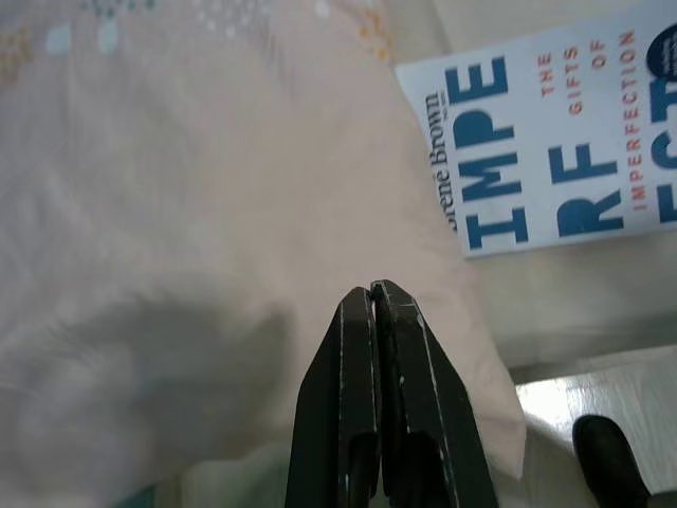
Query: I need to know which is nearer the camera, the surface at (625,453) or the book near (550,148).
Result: book near (550,148)
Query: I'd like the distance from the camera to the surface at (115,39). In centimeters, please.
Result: 27.3
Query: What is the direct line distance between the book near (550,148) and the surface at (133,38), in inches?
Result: 11.3
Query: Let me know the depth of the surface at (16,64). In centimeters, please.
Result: 28.5
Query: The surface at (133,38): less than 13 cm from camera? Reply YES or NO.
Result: NO.
